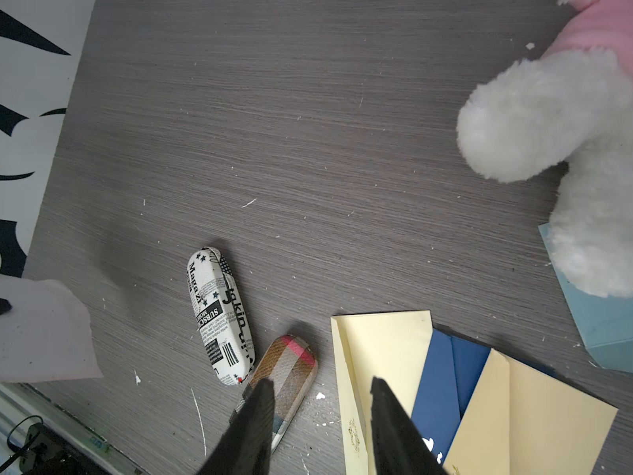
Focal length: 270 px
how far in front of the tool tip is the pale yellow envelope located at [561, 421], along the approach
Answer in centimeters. 8.4
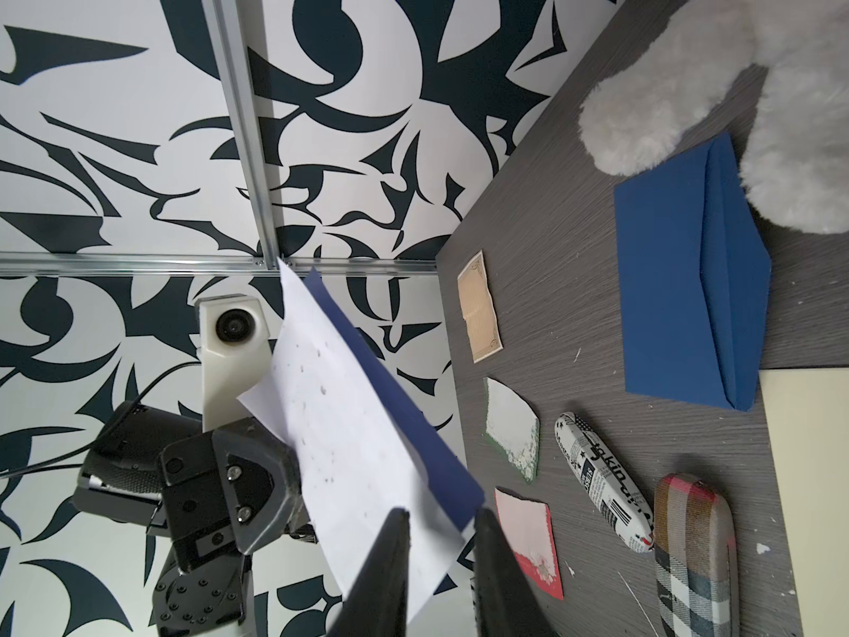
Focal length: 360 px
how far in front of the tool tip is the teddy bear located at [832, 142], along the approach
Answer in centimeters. 14.8
